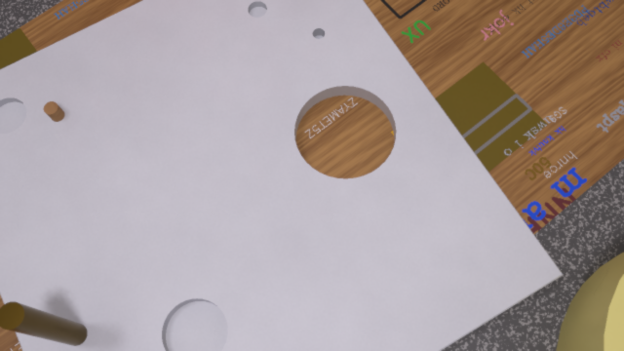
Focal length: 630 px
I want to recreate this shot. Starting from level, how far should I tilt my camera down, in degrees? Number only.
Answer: 70
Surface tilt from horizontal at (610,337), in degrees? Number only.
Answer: 0
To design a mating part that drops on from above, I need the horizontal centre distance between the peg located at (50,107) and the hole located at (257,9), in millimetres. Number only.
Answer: 105
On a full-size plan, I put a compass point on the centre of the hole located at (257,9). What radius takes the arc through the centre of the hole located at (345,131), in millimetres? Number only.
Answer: 76
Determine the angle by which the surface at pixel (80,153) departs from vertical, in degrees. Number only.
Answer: 90
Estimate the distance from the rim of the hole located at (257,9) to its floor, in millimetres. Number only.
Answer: 4
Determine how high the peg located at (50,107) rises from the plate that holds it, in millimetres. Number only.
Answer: 8
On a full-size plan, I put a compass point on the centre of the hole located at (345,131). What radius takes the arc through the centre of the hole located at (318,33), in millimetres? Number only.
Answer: 52
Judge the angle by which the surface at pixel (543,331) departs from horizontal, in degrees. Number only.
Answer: 0
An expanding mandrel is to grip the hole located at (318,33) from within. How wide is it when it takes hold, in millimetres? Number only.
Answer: 6
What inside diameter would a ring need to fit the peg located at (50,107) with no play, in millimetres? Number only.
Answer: 6
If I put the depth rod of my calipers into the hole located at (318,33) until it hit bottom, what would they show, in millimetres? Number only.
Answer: 6
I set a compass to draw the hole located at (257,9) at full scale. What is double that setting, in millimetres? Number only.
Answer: 9
